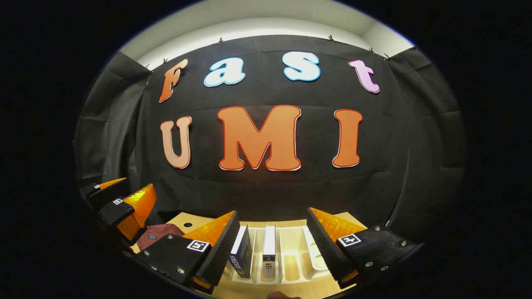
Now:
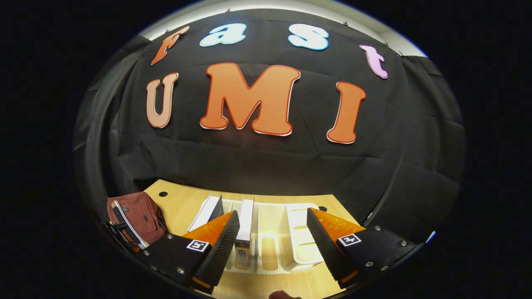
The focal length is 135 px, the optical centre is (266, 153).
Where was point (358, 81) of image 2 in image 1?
[352, 104]
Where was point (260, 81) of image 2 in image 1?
[267, 123]
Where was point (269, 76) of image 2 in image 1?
[274, 118]
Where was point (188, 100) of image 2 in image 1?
[205, 144]
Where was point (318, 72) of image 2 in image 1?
[315, 105]
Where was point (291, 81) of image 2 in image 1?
[294, 119]
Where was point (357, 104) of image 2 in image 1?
[356, 128]
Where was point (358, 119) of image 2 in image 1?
[359, 141]
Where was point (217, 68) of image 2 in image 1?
[227, 112]
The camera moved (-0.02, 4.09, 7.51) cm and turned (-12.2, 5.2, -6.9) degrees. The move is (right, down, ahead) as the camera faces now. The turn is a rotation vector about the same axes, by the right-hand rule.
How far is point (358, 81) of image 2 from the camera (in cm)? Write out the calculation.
Same point in image 1: (352, 104)
Lens distortion: too large to triangulate
Depth ≈ 41.0 cm
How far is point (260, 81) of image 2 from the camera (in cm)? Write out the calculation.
Same point in image 1: (267, 123)
Lens distortion: too large to triangulate
Depth ≈ 40.6 cm
